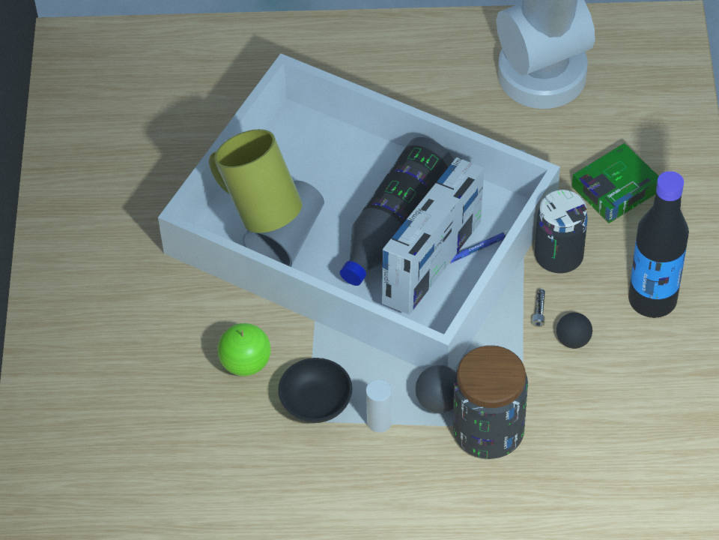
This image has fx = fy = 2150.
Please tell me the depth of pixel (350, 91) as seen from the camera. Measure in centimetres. 274 cm
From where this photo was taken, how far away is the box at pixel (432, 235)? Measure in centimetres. 256 cm
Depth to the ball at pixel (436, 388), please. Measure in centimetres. 250 cm
